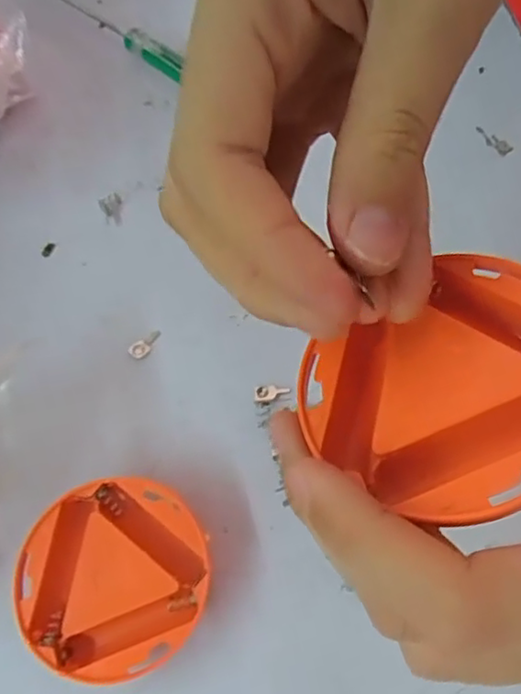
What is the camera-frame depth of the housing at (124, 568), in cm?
22.1
